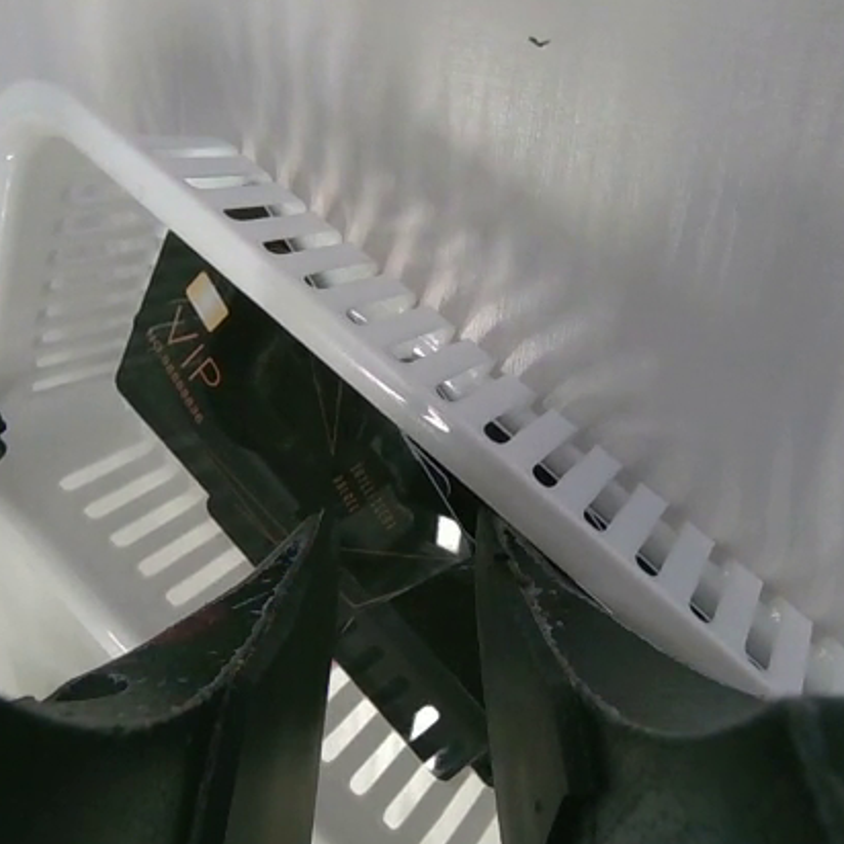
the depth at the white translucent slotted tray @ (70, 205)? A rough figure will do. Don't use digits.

sixteen centimetres

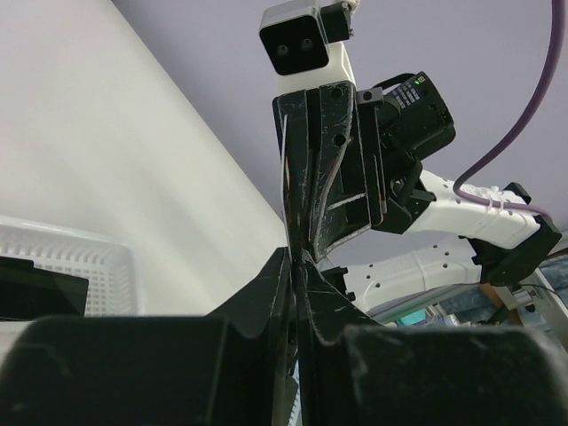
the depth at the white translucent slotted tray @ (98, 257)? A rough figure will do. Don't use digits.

forty-one centimetres

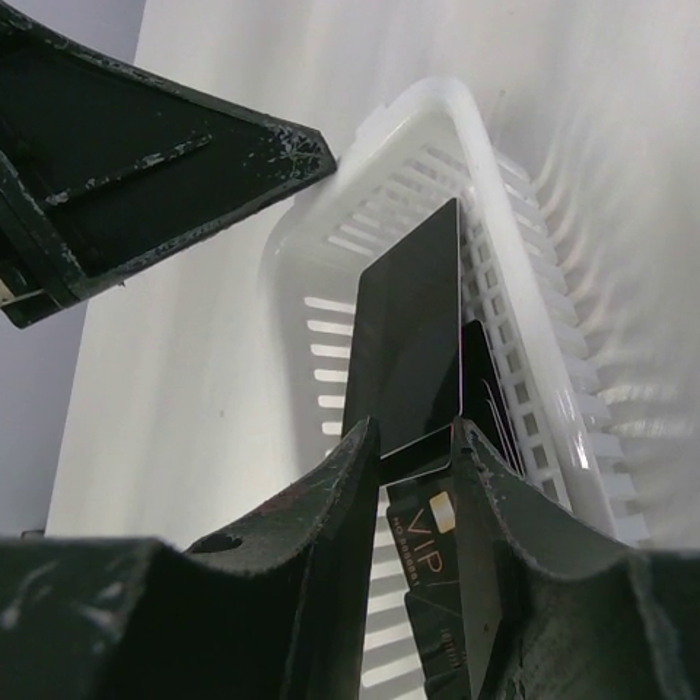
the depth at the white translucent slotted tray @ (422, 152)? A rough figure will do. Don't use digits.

seventeen centimetres

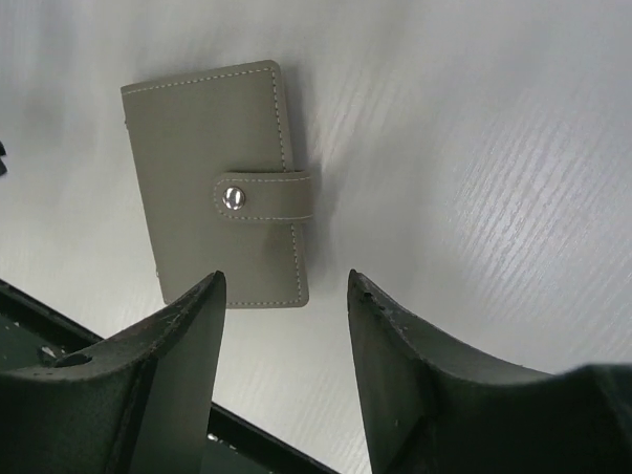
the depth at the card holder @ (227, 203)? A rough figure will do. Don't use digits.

seventeen centimetres

